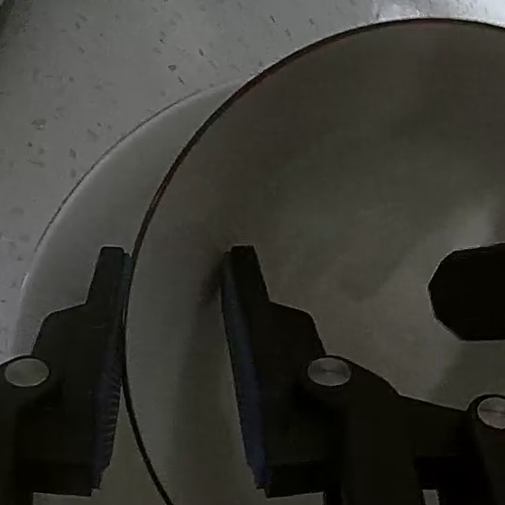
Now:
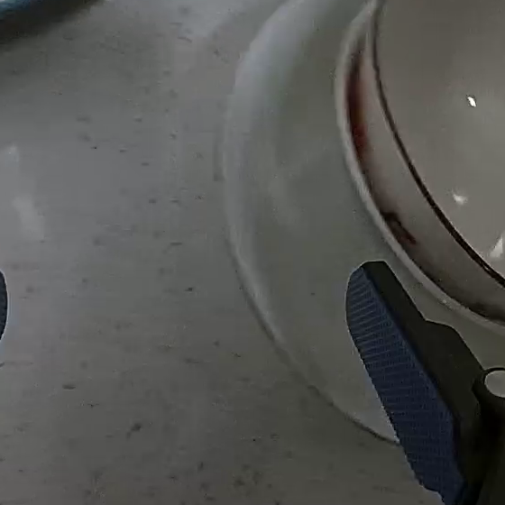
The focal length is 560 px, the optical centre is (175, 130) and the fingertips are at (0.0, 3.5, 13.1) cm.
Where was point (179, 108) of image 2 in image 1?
[32, 253]
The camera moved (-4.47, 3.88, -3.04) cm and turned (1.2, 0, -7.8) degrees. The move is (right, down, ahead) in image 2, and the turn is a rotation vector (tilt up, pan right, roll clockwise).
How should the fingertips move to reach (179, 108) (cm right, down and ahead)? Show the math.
Match in image 1: (32, 253)
Lens distortion: small
Without the rotation = (32, 253) rotated by (-1.2, 0, 7.8) degrees = (15, 245)
Parallax in x = 15 - 179 = -164 px
Pixels from centre = 15 - 175 = -160 px
Depth = (focal length * move right - pixels from centre * move ahead) / parallax = (560 * (-4.47) - (-160) * (-3.04)) / (-164) = (-2503.2 - 486.4) / (-164) = -2989.6 / (-164) = 18.2 cm
Right of the camera = (x - centre x) * depth / focal length = (179 - 175) * 18.2 / 560 = 0.1 cm
Down from the camera = (y - centre y) * depth / focal length = (108 - 130) * 18.2 / 560 = -0.7 cm
From the fingertips = (right, down, depth) - fingertips = (0.1, -0.7, 18.2) - (0.0, 3.5, 13.1) = (0.1, -4.2, 5.1) cm
Between the fingers? no
